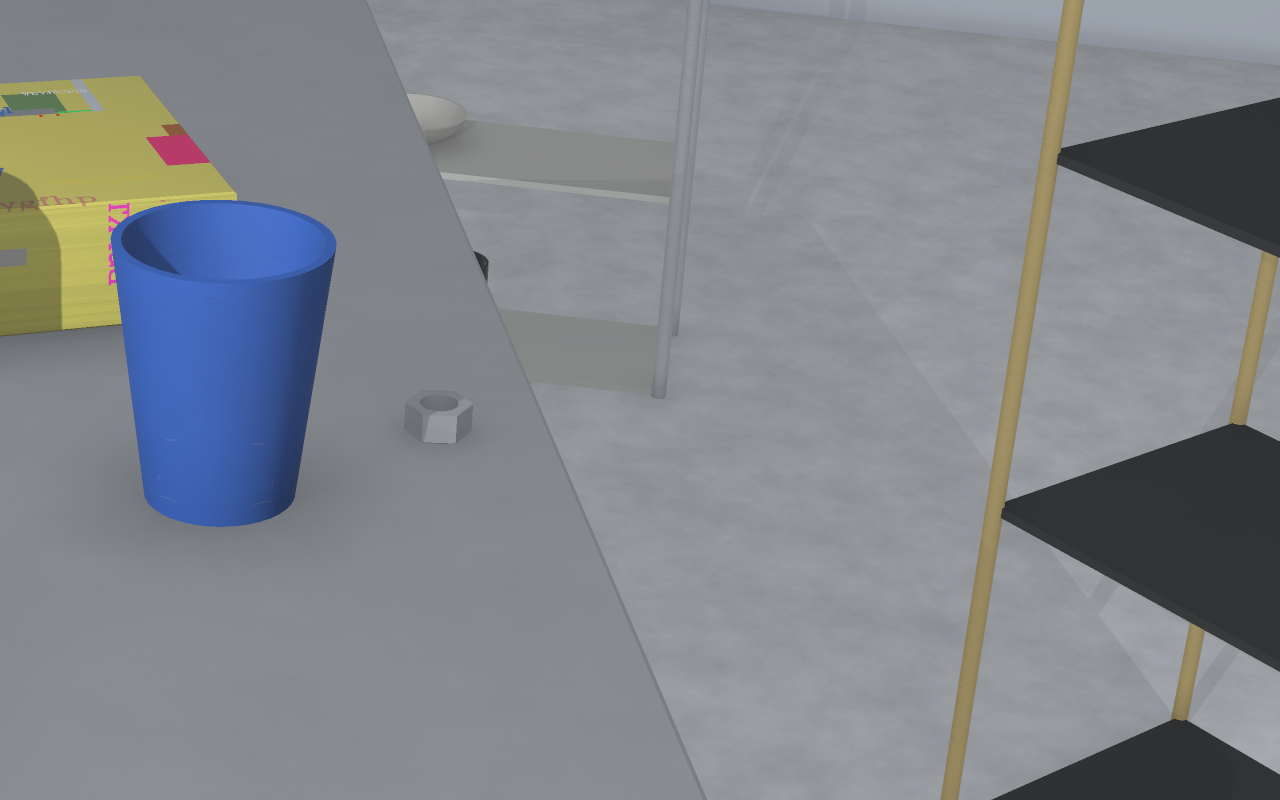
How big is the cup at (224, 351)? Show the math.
Actual span ≈ 10.0 cm
Endpoints: (224, 200), (224, 526)
Apparent span = 526 - 200 = 326 px
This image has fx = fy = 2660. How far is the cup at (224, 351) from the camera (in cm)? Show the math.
Depth = focal length × actual span / apparent span = 2660 × 10.0 / 326 = 81.6 cm
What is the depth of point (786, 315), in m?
2.951
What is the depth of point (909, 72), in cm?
379.6
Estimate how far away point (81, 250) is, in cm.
91.0
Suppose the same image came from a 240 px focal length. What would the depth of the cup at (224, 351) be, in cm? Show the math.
Depth = focal length × actual span / apparent span = 240 × 10.0 / 326 = 7.4 cm
